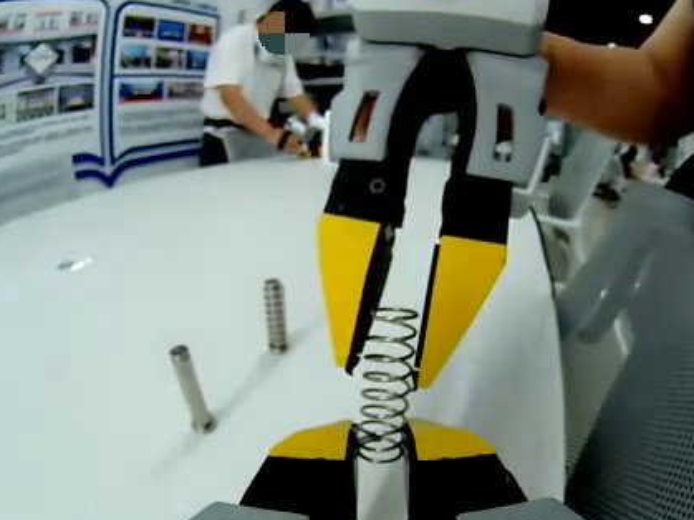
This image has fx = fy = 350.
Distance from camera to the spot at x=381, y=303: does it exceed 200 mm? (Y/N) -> Y.
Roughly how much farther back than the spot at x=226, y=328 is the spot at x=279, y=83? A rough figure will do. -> 1149 mm.
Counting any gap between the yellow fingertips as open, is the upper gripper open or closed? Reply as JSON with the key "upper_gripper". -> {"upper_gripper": "open"}
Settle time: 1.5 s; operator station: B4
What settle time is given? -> 1.5 s
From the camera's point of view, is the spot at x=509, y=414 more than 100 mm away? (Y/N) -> Y.
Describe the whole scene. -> Two grippers with yellow fingertips meet at a metal spring above a white table. Two small metal pins stand on the table, one bare and one with a spring around it. Behind the table are a person in a white shirt and display boards, and there is grey seating on the right.
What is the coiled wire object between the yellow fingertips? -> A metal spring
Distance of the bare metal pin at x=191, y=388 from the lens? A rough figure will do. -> 168 mm.
